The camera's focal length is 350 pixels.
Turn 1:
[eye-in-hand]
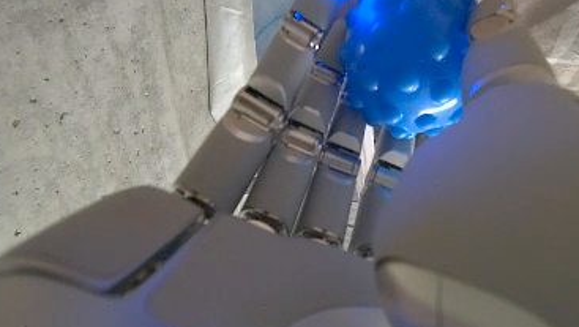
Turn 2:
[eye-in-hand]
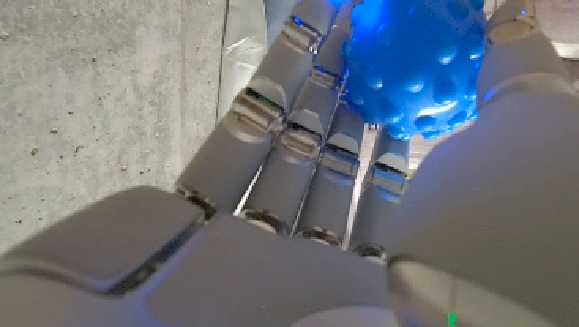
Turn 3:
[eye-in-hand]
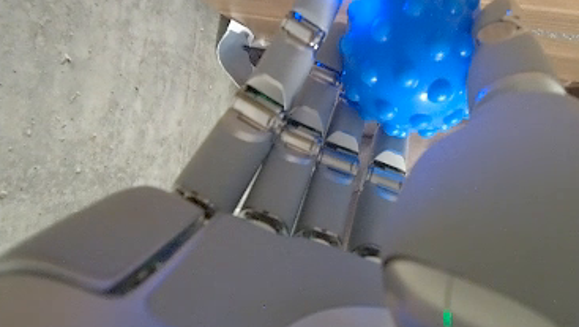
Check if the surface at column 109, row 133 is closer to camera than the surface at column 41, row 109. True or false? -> false
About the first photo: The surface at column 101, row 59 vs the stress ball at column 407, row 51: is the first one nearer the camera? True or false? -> false
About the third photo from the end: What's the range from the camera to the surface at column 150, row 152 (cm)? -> Approximately 66.6 centimetres.
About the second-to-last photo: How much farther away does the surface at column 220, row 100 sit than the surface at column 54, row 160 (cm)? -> Looks like 33.6 centimetres.
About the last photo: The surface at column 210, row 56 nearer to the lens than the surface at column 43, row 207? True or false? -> false
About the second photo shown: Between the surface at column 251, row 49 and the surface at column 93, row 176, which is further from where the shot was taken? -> The surface at column 251, row 49 is further away.
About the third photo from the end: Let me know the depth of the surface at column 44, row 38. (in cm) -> Around 45.2 centimetres.
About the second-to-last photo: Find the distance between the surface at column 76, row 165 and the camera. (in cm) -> The camera is 50.3 centimetres from the surface at column 76, row 165.
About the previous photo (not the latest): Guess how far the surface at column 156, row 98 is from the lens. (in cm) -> The depth is 62.4 centimetres.
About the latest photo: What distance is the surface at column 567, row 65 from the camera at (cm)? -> 52.0 centimetres.
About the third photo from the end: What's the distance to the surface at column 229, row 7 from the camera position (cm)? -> Roughly 72.3 centimetres.
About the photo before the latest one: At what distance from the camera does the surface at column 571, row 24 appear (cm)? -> Looks like 56.1 centimetres.
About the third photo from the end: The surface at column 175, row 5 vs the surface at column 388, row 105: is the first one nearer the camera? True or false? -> false
